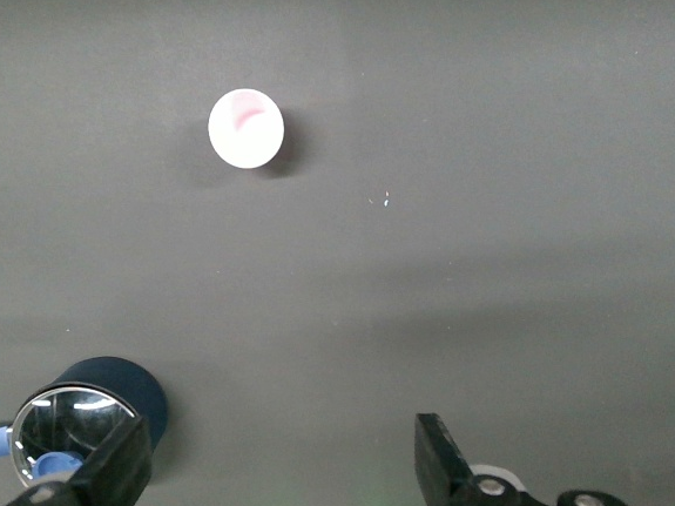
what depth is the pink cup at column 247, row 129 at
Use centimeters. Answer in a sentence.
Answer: The camera sees the pink cup at column 247, row 129 at a depth of 49.2 cm.
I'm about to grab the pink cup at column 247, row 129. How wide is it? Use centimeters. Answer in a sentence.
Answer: The pink cup at column 247, row 129 is approximately 8.3 cm in width.
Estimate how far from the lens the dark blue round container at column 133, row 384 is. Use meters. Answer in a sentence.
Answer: The dark blue round container at column 133, row 384 has a depth from the camera of 0.583 m.
